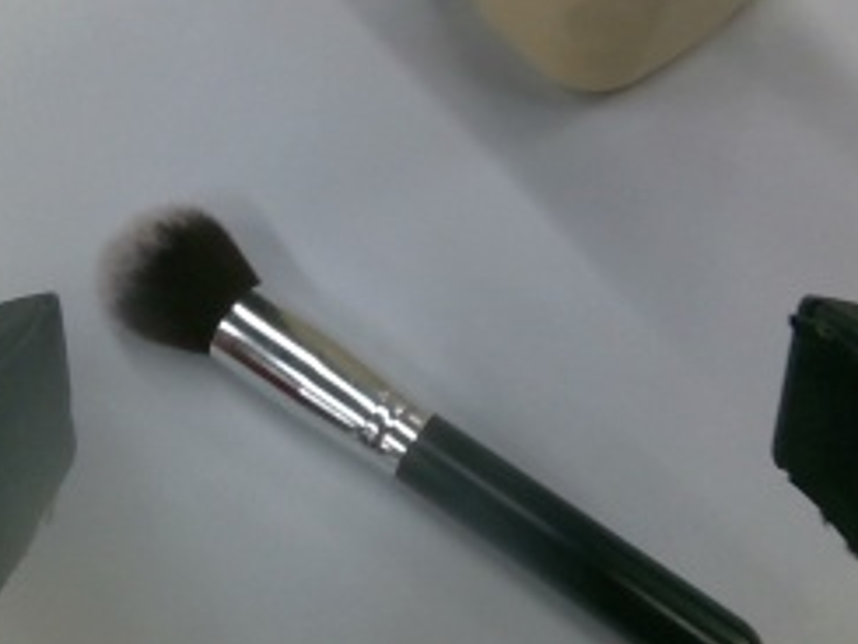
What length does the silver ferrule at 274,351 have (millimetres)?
approx. 50 millimetres
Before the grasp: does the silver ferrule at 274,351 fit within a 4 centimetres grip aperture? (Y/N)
Y
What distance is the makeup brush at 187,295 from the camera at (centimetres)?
approx. 17.6 centimetres
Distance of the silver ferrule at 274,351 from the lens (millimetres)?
approx. 172 millimetres
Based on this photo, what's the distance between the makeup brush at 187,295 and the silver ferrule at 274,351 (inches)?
approx. 1.0 inches
